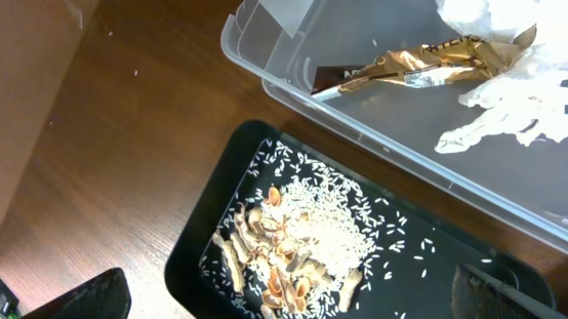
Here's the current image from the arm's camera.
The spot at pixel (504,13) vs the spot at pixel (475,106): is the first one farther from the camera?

no

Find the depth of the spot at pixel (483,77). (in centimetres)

approximately 24.3 cm

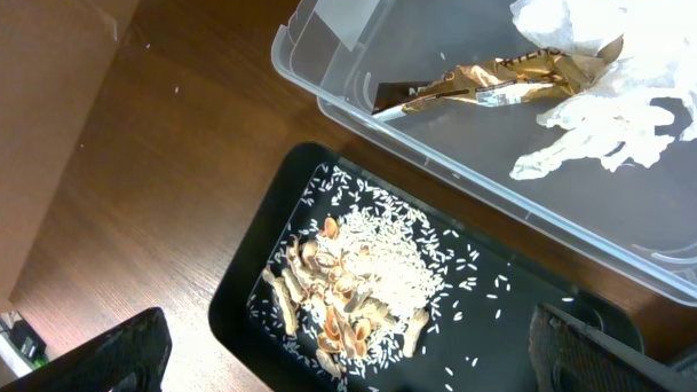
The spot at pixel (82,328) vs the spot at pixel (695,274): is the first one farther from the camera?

yes

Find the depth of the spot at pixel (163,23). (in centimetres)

approximately 43.6 cm

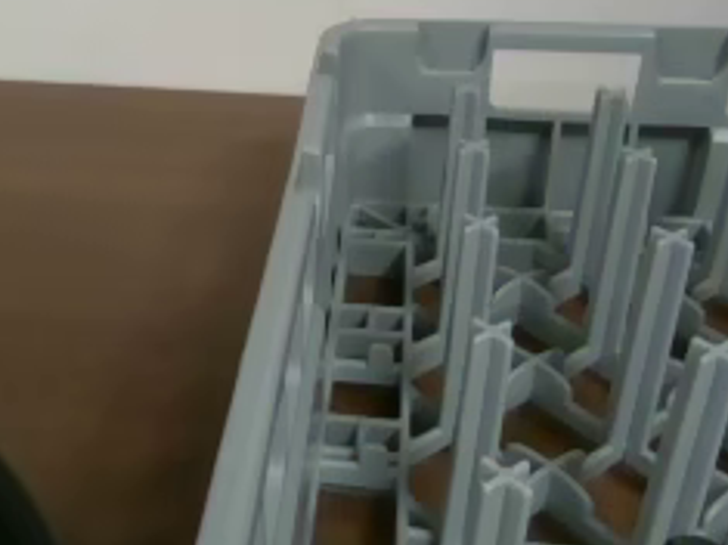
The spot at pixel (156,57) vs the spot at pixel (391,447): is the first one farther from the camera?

yes

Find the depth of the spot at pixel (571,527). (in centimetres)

approximately 32.4 cm

